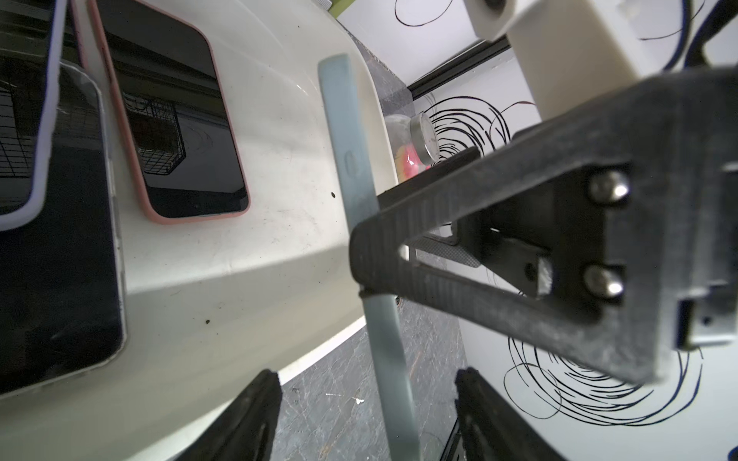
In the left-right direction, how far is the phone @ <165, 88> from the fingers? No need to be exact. For the phone @ <165, 88>: 14 cm left.
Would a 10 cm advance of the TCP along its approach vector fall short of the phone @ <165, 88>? yes
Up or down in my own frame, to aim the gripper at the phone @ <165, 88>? Shift up.
